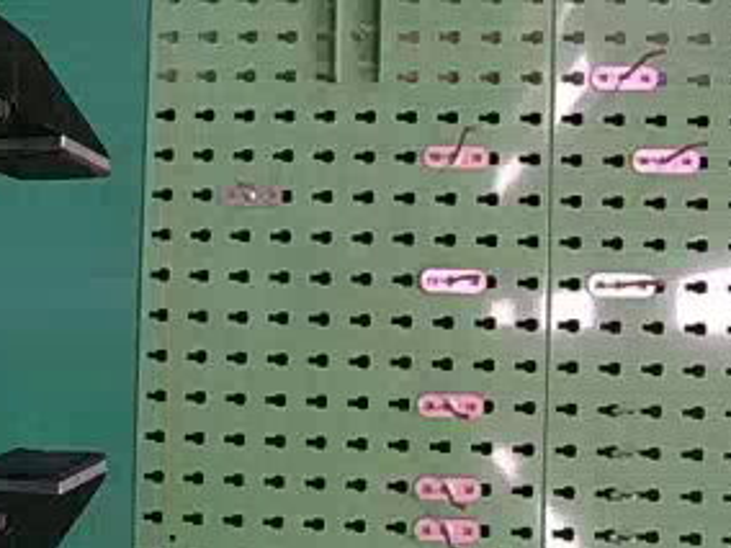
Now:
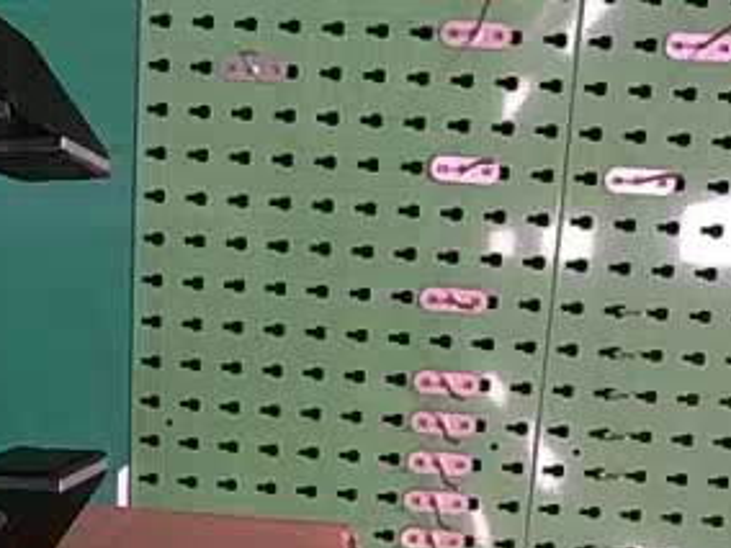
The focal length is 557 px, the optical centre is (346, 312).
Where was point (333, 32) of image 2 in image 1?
[324, 159]
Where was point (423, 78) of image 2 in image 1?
[409, 197]
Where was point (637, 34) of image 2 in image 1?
[604, 152]
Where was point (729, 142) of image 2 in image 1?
[702, 246]
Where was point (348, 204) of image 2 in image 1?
[344, 317]
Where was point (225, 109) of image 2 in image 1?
[224, 232]
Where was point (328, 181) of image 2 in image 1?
[323, 295]
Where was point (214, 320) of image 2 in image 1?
[216, 433]
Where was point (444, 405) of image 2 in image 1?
[445, 509]
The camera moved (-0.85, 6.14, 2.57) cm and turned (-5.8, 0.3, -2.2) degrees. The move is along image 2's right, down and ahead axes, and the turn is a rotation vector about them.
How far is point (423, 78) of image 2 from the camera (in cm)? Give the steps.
Match in image 1: (409, 197)
Lens distortion: small
With the camera's turn undone = (409, 197) rotated by (5.8, -0.3, 2.2) degrees = (413, 139)
Parallax in y = 139 − 78 = 61 px
Pixels from centre = 139 − 312 = -173 px
Depth = (focal length × move down − pixels from centre × move ahead) / parallax = (557 × 6.14 − (-173) × 2.57) / 61 = (3419.98 − (-444.61)) / 61 = 3864.59 / 61 = 63.4 cm
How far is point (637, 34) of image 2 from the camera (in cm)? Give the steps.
Match in image 1: (604, 152)
Lens distortion: small
With the camera's turn undone = (604, 152) rotated by (5.8, -0.3, 2.2) degrees = (616, 100)
Parallax in y = 100 − 34 = 66 px
Pixels from centre = 100 − 312 = -212 px
Depth = (focal length × move down − pixels from centre × move ahead) / parallax = (557 × 6.14 − (-212) × 2.57) / 66 = (3419.98 − (-544.84)) / 66 = 3964.82 / 66 = 60.1 cm
